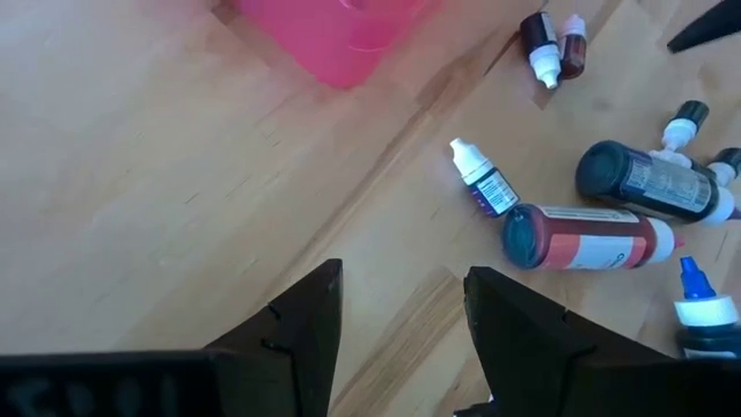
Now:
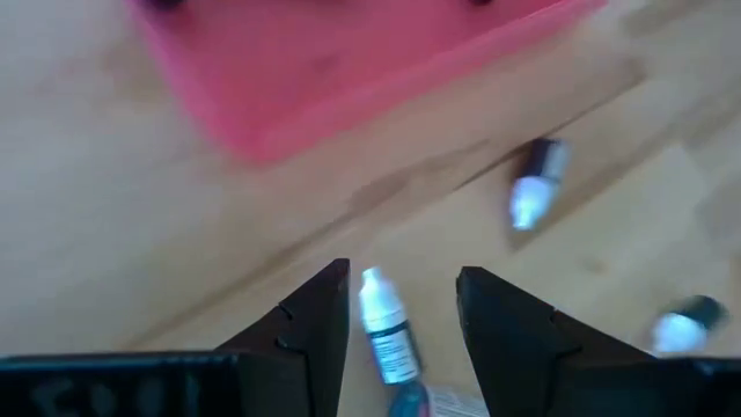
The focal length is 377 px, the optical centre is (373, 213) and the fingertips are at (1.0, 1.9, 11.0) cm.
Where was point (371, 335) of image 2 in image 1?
[474, 184]
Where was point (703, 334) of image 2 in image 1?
[697, 126]
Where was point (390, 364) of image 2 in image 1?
[496, 198]
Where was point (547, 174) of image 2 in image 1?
[549, 40]
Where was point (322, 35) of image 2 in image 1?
out of view
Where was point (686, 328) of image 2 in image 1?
[684, 126]
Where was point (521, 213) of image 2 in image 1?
[546, 75]
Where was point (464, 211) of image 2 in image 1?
[499, 87]
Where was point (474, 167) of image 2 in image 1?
[492, 54]
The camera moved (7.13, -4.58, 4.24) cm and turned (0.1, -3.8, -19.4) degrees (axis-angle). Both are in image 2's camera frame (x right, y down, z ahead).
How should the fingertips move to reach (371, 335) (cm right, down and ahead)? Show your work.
In image 1: (474, 184)
Lens distortion: small
Corrected for the turn = (474, 184) rotated by (-0.1, 3.8, 19.4) degrees = (505, 224)
Parallax in x = 505 - 371 = 134 px
Pixels from centre = 505 - 373 = 132 px
Depth = (focal length × move right - pixels from centre × move ahead) / parallax = (377 × 7.13 - 132 × 4.24) / 134 = (2688.01 - 559.68) / 134 = 2128.33 / 134 = 15.9 cm
Right of the camera = (x - centre x) × depth / focal length = (371 - 373) × 15.9 / 377 = -0.1 cm
Down from the camera = (y - centre y) × depth / focal length = (335 - 213) × 15.9 / 377 = 5.1 cm
Offset = (right, down, depth) - fingertips = (-0.1, 5.1, 15.9) - (1.0, 1.9, 11.0) = (-1.1, 3.2, 4.9) cm
Between the fingers? no
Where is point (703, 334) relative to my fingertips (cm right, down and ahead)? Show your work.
In image 1: (697, 126)
Lens distortion: small
Corrected for the turn = (697, 126) rotated by (-0.1, 3.8, 19.4) degrees = (754, 245)
Parallax in y = 245 - 334 = -89 px
Pixels from centre = 245 - 213 = 32 px
Depth = (focal length × move down - pixels from centre × move ahead) / parallax = (377 × (-4.58) - 32 × 4.24) / (-89) = (-1726.66 - 135.68) / (-89) = -1862.34 / (-89) = 20.9 cm
Right of the camera ≈ 18.6 cm
Down from the camera ≈ 6.8 cm
Offset = (right, down, depth) - fingertips = (18.6, 6.8, 20.9) - (1.0, 1.9, 11.0) = (17.6, 4.9, 9.9) cm
Between the fingers? no
